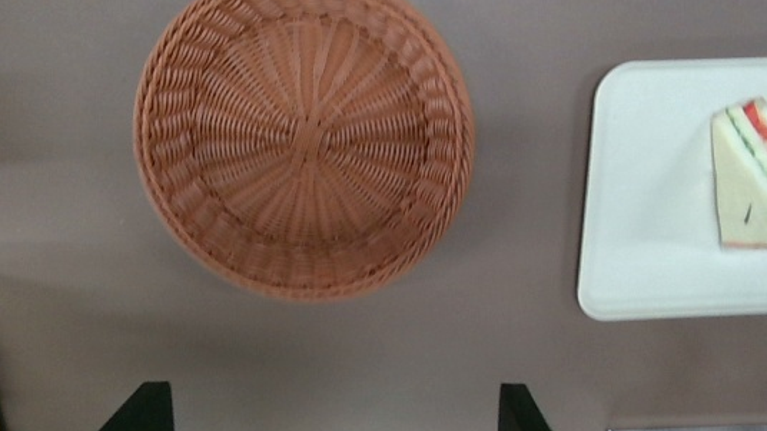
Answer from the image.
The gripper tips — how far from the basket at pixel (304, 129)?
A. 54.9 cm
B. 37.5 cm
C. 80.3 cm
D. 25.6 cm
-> B.
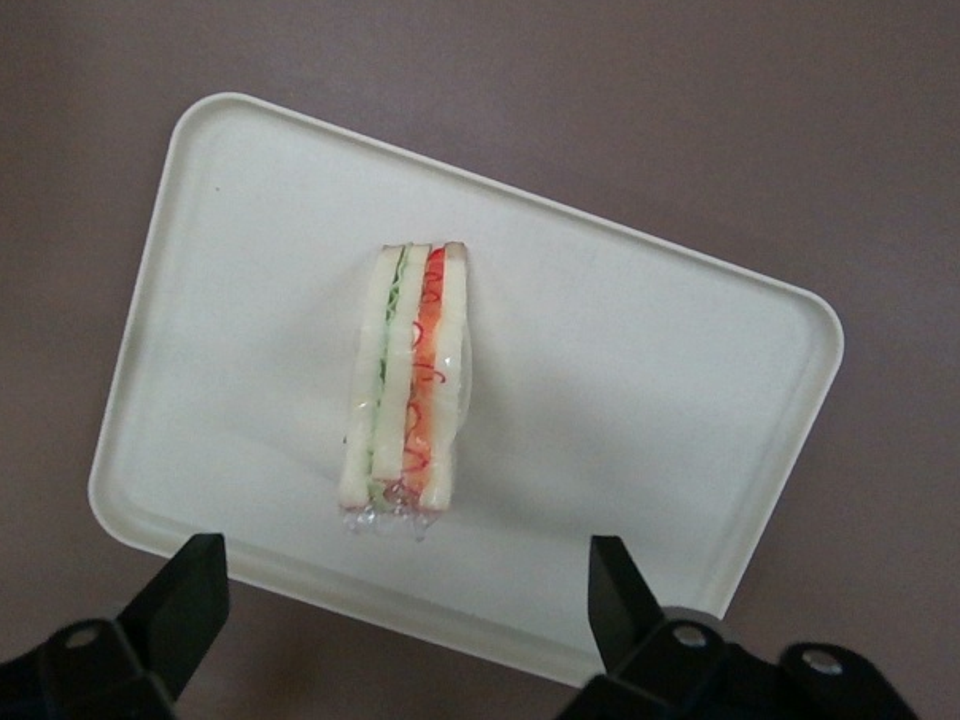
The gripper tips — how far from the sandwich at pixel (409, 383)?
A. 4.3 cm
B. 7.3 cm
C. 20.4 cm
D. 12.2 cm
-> D.
